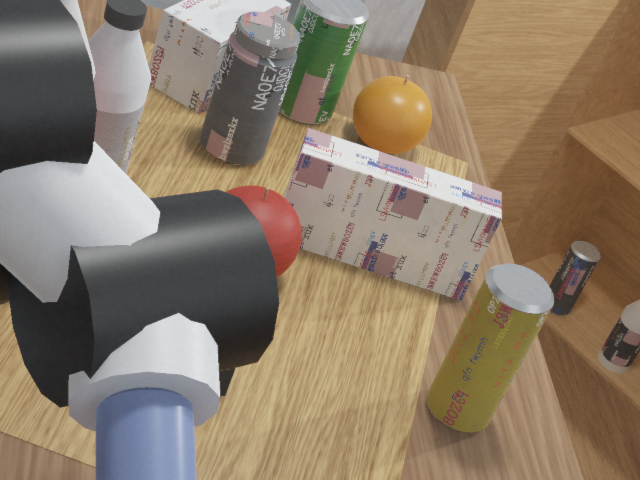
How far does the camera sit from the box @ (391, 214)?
Roughly 43.5 inches from the viewpoint.
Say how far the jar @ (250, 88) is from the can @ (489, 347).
I get 13.2 inches.
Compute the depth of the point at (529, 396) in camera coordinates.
Depth: 42.4 inches.
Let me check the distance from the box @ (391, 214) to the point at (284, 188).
My estimate is 5.3 inches.
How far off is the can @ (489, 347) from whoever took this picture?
About 37.9 inches from the camera.
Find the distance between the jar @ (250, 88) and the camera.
The camera is 45.3 inches from the jar @ (250, 88).
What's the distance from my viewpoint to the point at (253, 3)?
50.6 inches or so.
